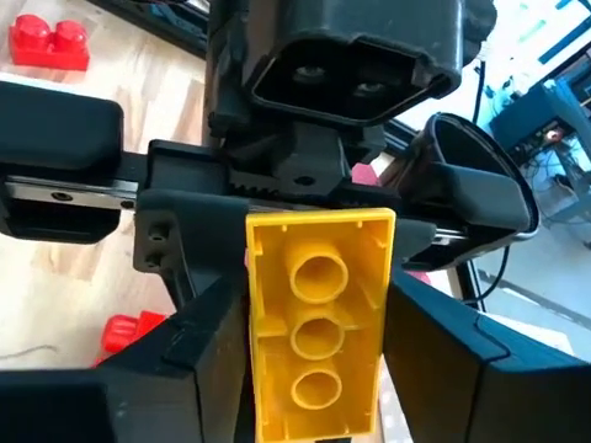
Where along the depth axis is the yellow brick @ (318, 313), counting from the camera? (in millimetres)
90 mm.
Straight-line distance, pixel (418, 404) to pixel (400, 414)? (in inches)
12.7 in.
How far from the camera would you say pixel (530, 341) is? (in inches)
2.6 in.
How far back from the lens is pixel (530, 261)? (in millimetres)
2483 mm.
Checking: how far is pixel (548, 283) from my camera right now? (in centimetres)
246.9 cm.
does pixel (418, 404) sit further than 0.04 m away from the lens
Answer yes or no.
Yes.
